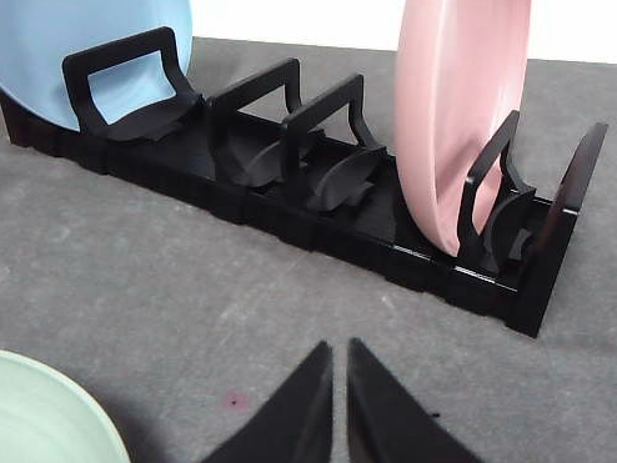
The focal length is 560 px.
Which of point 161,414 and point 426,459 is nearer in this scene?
point 426,459

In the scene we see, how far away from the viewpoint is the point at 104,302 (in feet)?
0.997

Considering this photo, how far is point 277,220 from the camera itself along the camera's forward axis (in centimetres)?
35.1

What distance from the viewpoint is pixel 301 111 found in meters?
0.332

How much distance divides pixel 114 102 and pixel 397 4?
374 mm

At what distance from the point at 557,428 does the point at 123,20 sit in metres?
0.422

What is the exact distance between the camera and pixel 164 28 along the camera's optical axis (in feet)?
1.474

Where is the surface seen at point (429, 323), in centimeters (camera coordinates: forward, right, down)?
(29.9, 6.4, 4.9)

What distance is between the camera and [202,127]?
466 mm

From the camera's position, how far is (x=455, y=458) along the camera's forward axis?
7.7 centimetres

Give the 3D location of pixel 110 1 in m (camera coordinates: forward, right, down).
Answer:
(0.452, -0.155, -0.180)

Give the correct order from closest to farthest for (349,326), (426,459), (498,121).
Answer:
(426,459) → (349,326) → (498,121)

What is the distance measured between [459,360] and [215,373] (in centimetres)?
11.9

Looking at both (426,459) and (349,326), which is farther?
(349,326)

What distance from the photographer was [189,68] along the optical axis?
601 millimetres

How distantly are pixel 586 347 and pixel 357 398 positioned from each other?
0.777 ft

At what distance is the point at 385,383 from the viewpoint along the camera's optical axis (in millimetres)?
102

